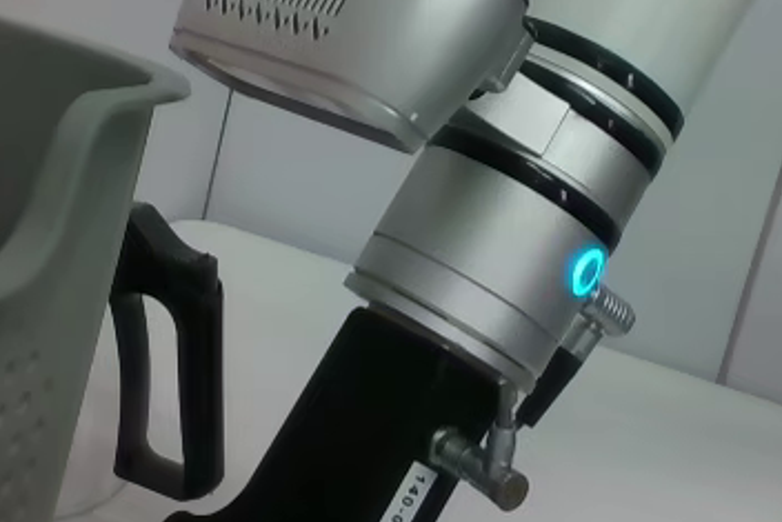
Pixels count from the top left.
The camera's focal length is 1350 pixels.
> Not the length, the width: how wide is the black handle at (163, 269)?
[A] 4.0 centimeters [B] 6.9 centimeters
A
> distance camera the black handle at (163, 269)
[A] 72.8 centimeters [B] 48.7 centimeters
B
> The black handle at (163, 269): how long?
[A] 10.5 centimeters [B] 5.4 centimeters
A
